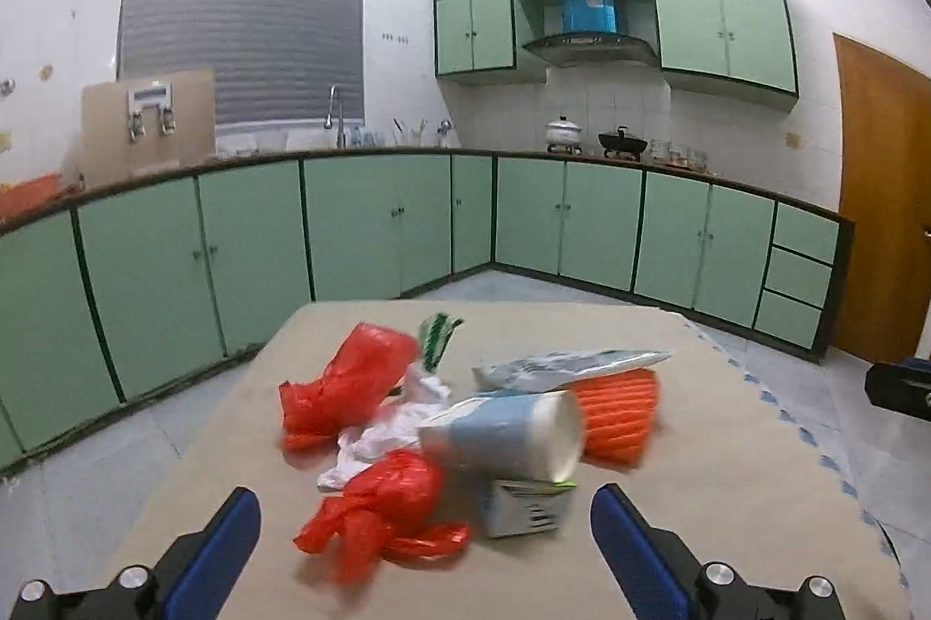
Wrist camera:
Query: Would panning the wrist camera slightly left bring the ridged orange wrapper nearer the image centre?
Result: No.
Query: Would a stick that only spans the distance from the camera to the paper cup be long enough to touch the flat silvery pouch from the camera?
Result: No.
